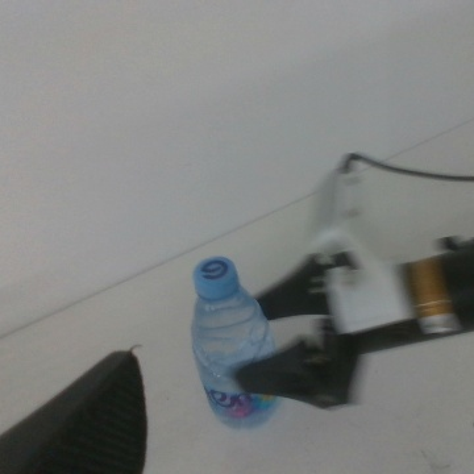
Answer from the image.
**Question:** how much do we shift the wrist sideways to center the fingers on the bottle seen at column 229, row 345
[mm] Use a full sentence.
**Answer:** In the left-right direction, the bottle seen at column 229, row 345 is displaced from the claw by 58 mm left.

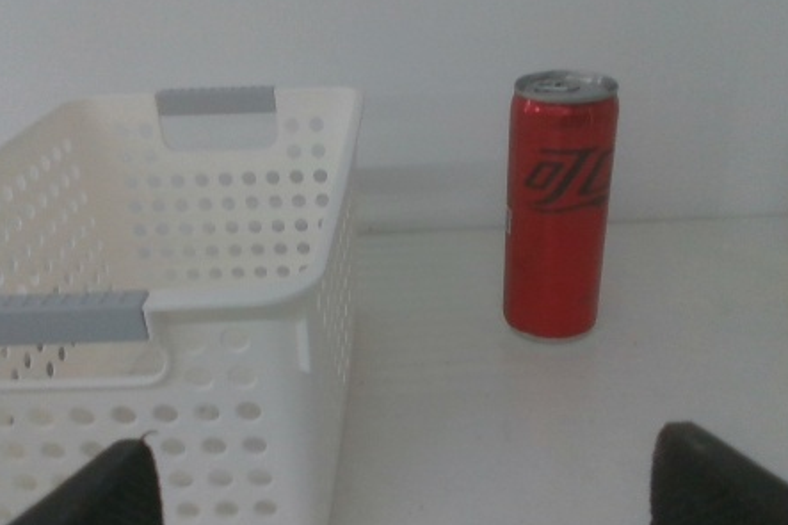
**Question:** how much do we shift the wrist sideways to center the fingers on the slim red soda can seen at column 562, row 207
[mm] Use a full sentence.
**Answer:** In the left-right direction, the slim red soda can seen at column 562, row 207 is displaced from the claw by 94 mm right.

